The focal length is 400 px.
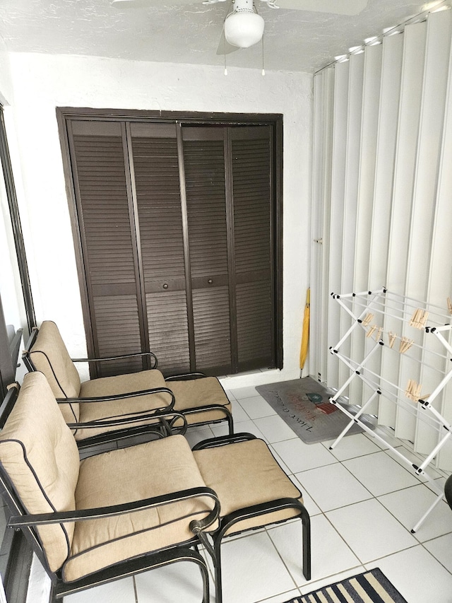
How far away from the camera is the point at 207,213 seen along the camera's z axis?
3.29 m

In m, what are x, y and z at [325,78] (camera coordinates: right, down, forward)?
(0.78, -1.74, 3.13)

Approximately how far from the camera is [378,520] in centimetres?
216

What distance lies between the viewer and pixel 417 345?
2.30 meters

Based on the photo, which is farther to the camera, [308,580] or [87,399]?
[87,399]

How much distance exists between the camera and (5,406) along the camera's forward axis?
169cm

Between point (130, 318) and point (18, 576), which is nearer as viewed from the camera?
point (18, 576)

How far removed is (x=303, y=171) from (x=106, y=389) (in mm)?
2384

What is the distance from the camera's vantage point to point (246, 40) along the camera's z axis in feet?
5.36

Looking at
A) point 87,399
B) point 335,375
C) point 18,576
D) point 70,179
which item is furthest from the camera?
point 335,375

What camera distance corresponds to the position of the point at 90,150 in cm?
292

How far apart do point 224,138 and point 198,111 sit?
0.28 meters

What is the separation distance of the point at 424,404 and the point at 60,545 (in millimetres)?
1612

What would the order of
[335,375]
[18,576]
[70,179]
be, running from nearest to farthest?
[18,576] < [70,179] < [335,375]

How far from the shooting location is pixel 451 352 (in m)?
1.91

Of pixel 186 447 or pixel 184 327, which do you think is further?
pixel 184 327

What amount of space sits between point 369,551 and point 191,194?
8.62 ft

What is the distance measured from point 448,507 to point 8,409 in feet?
7.76

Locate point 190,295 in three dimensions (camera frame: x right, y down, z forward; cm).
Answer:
(-30, -5, 337)

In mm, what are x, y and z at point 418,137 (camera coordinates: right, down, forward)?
(1124, -957, 2342)

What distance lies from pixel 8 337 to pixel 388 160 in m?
2.50

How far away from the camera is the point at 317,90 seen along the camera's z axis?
3.26 metres

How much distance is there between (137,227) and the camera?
3133 millimetres
